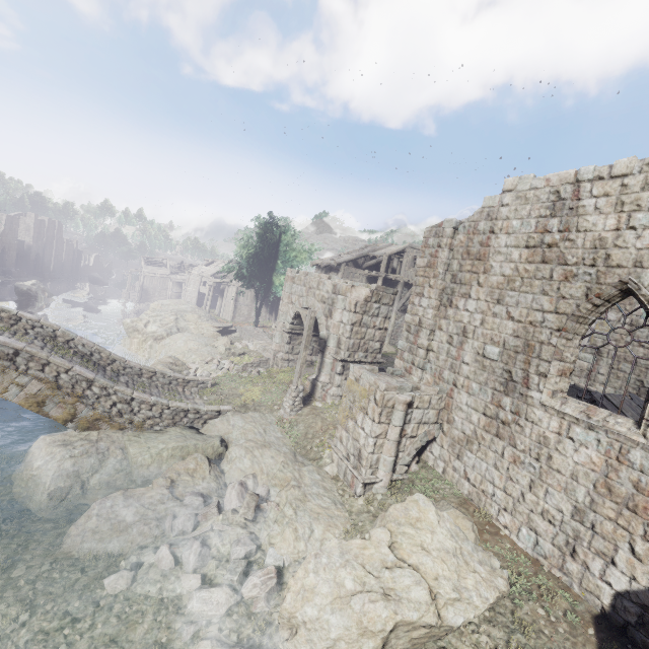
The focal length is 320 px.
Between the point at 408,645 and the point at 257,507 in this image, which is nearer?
the point at 408,645

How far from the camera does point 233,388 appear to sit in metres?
17.7

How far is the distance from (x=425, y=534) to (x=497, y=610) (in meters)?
2.36

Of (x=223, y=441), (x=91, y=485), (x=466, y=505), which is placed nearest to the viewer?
(x=466, y=505)

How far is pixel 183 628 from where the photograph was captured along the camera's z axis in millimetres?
6691

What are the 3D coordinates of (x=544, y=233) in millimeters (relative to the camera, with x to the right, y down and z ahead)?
(5973, -2469, 8828)

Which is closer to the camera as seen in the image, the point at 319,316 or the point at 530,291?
the point at 530,291

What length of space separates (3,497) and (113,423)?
3.34m

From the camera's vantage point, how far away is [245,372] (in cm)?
1989

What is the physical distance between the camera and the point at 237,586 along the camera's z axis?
7.47 m

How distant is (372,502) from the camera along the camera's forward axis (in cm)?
992

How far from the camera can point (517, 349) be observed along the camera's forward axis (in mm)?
9102

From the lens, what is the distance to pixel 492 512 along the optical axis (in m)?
9.04

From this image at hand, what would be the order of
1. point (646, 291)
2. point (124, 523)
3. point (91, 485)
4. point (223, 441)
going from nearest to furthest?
point (646, 291) < point (124, 523) < point (91, 485) < point (223, 441)

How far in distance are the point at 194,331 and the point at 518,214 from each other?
92.5 ft

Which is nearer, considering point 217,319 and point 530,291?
point 530,291

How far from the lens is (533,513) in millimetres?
8148

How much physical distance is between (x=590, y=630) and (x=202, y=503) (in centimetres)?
949

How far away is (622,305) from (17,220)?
89601mm

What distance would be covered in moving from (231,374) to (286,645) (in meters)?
14.6

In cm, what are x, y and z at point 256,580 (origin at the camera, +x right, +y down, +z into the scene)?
(-156, 583, 739)

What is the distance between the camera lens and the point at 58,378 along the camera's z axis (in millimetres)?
11102

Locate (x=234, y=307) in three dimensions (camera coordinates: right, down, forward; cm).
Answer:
(-1198, -223, 4331)
